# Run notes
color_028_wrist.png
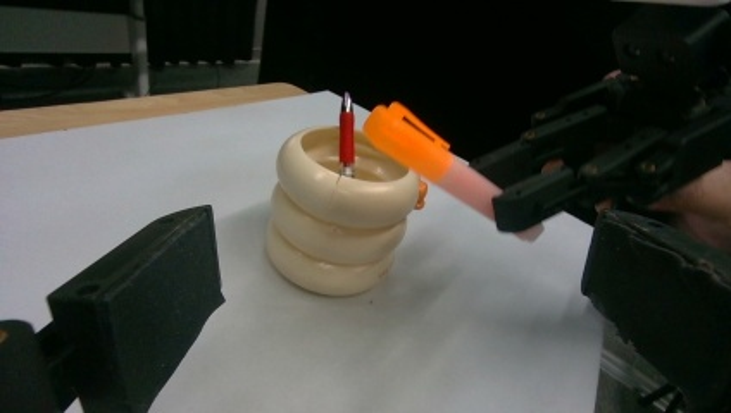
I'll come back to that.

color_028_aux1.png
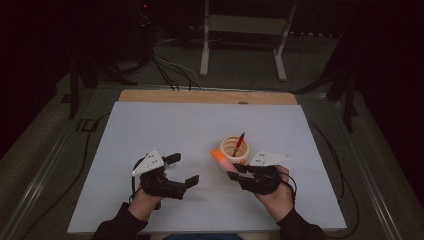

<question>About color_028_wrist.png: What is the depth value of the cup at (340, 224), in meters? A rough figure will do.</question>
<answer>Roughly 0.24 metres.</answer>
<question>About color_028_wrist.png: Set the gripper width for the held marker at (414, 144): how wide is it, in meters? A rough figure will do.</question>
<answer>Probably around 0.02 metres.</answer>
